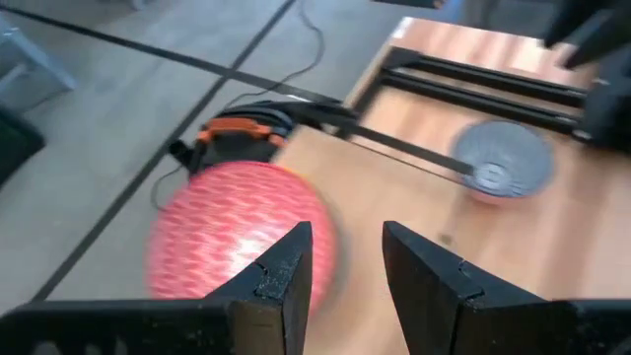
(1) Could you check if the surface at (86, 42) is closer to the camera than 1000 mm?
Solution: No.
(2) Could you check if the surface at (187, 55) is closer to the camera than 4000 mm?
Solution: Yes.
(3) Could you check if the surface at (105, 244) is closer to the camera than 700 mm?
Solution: No.
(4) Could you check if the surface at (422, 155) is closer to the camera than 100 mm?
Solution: No.
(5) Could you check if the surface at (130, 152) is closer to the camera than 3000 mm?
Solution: Yes.
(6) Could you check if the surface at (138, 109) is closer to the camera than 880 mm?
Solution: No.
